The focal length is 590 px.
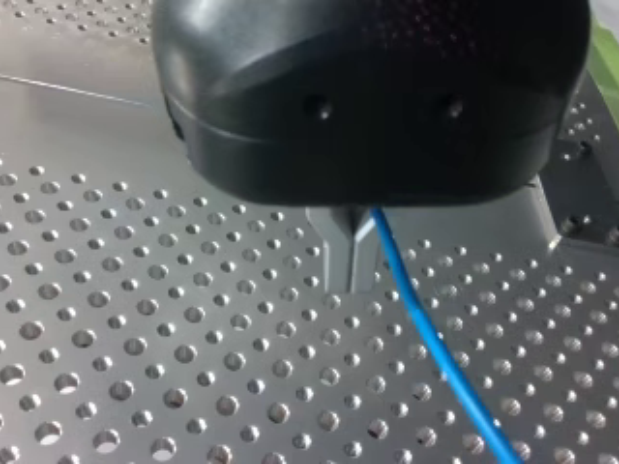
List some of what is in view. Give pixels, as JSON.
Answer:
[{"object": "blue cable", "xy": [426, 341]}]

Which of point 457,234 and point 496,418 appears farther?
point 457,234

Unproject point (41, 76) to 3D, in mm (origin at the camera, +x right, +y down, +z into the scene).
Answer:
(-155, -90, 343)

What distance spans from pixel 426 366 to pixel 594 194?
0.19 m

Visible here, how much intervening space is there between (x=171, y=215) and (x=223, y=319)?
6.7 centimetres

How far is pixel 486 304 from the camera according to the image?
0.29 meters

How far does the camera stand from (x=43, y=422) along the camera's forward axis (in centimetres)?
20.7

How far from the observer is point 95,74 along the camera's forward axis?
0.35 metres

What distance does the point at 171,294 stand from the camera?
0.26 meters

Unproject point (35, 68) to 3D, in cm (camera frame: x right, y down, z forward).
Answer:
(-16.0, -9.5, 34.7)

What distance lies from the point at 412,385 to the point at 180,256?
12.0 centimetres

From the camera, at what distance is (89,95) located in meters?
0.34

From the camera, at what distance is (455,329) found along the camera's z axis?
10.85 inches

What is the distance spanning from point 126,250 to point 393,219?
140 mm

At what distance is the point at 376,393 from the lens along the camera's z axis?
243 millimetres

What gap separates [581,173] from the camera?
38.3 centimetres

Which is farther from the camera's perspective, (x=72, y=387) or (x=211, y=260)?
(x=211, y=260)

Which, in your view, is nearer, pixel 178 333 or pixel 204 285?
pixel 178 333
